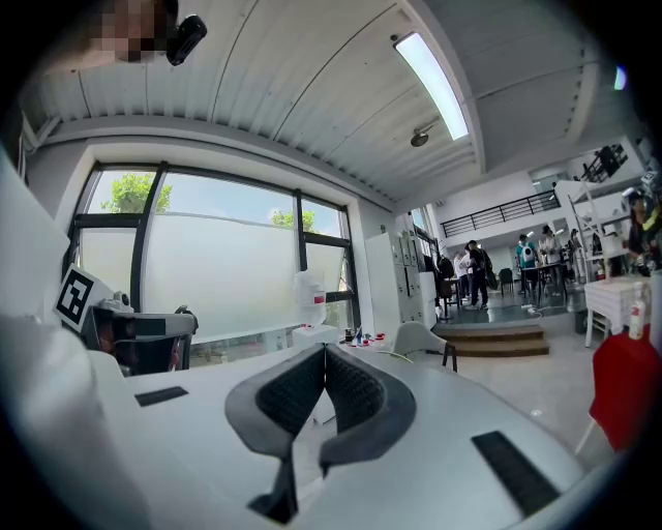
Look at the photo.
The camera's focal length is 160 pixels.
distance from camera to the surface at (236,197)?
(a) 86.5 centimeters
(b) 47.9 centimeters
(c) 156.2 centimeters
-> (c) 156.2 centimeters
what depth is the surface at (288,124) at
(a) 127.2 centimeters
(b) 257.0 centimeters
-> (a) 127.2 centimeters
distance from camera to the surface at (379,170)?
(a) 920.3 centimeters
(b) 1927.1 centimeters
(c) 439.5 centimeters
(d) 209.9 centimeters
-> (d) 209.9 centimeters
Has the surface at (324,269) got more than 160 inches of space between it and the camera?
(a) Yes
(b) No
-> (b) No
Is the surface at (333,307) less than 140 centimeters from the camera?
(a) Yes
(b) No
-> (b) No
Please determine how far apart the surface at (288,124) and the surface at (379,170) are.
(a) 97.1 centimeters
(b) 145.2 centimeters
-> (b) 145.2 centimeters
